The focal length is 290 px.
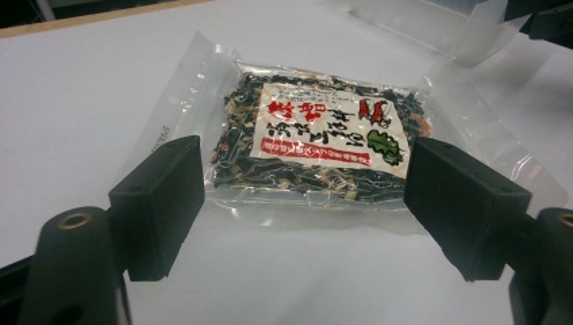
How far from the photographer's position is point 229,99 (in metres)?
0.247

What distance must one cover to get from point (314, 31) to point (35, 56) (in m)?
0.315

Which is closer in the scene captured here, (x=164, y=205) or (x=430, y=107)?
(x=164, y=205)

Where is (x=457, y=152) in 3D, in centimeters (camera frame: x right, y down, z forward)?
(5.2, -0.3, 8.9)

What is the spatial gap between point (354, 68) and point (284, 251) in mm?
246

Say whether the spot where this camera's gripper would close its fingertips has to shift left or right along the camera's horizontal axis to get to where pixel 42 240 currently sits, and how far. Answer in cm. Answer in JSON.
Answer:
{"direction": "left", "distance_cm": 5.7}

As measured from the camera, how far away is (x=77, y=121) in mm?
228

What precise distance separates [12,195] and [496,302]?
290 mm

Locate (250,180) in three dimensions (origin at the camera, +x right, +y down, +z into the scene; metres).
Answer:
(-0.023, 0.011, 0.188)

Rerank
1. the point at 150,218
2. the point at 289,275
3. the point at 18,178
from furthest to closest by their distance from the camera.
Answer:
the point at 18,178 → the point at 289,275 → the point at 150,218

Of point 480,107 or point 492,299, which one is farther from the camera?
point 480,107

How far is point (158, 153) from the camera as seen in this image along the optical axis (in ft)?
0.297

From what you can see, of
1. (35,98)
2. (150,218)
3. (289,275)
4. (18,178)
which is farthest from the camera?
(35,98)

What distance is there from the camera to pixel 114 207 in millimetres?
71

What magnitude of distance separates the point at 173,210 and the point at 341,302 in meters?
0.112

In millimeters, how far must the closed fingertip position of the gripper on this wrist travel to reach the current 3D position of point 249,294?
89

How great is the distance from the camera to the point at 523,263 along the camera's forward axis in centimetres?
6.4

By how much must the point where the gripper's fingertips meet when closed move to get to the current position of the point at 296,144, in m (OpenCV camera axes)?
(0.002, -0.009, 0.103)

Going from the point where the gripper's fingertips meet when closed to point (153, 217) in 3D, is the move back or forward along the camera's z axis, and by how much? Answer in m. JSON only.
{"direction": "back", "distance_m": 0.036}

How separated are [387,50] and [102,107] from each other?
1.099 feet

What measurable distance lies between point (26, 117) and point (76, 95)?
0.040 m

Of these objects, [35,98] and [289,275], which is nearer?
[289,275]

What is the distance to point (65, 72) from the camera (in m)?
0.272

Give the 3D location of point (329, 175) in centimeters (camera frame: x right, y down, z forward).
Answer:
(2.8, 0.8, 19.5)

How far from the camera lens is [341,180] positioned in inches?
7.59

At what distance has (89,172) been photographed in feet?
0.640

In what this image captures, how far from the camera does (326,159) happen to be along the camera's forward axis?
204 millimetres
